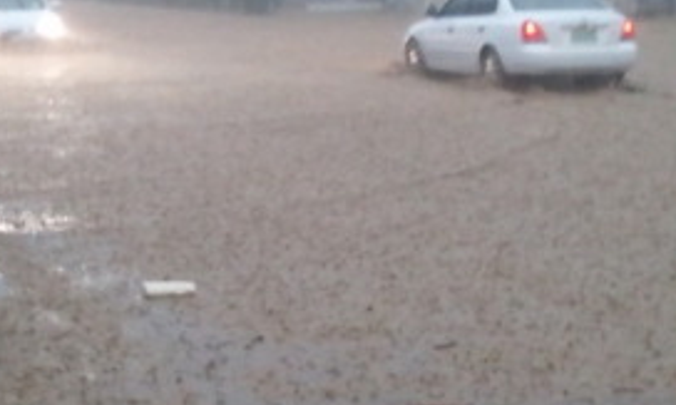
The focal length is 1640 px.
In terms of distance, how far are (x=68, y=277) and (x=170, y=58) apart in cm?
2059

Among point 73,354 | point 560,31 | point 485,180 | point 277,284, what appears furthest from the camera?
point 560,31

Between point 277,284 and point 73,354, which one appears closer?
point 73,354

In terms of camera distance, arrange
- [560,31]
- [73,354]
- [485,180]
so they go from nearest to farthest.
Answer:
[73,354] → [485,180] → [560,31]

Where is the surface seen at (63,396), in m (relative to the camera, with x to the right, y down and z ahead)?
(-1.15, 0.81, 6.85)

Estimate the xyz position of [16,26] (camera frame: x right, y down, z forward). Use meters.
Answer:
(-6.10, -3.34, 30.81)

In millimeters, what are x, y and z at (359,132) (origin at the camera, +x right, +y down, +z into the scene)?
(212, -704, 16544)

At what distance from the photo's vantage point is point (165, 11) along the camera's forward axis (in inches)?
2202

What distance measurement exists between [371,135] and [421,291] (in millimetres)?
7460

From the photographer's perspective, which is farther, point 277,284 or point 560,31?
point 560,31

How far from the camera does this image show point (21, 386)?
6.98 meters

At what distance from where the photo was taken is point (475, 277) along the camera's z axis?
9357 millimetres

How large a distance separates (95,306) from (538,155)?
6.84 metres

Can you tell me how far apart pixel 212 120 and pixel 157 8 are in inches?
1636

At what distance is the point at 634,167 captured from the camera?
13.8m

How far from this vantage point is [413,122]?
1738 centimetres

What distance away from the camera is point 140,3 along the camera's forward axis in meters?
64.5

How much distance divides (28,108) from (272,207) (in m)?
8.44

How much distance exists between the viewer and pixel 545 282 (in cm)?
923

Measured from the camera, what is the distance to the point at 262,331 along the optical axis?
26.5ft

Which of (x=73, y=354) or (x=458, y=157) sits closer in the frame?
(x=73, y=354)

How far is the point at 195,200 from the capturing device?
12.2m

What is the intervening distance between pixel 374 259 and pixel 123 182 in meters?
3.87
